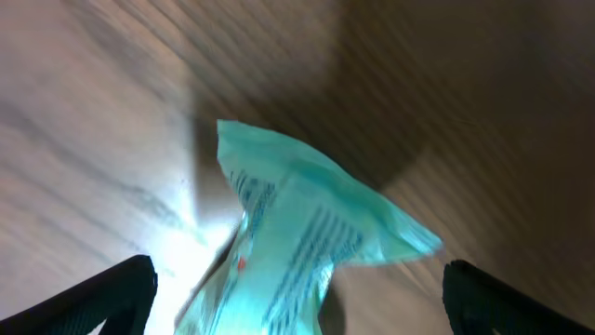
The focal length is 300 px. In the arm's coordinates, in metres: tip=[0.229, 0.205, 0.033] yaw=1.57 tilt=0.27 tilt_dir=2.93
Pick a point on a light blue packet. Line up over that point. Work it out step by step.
Light blue packet: pixel (321, 224)
Spot straight below the gripper: (296, 274)
Error right in the image ≈ 0.008 m
Error up in the image ≈ 0.015 m
Image right, in the arm's axes = (cos(yaw), sin(yaw)) = (cos(1.57), sin(1.57)) = (0.001, 1.000)
Image up, in the arm's axes = (-sin(yaw), cos(yaw)) = (-1.000, 0.001)
Move = error right × image right + error up × image up = 0.008 × (0.001, 1.000) + 0.015 × (-1.000, 0.001) = (-0.015, 0.008) m
Target = tip + move = (0.229, 0.205) + (-0.015, 0.008) = (0.214, 0.213) m
Length of the move = √((-0.015)² + 0.008²) = 0.017 m
Lined up to begin with (within 0.02 m)? 0.017 < 0.02, so yes
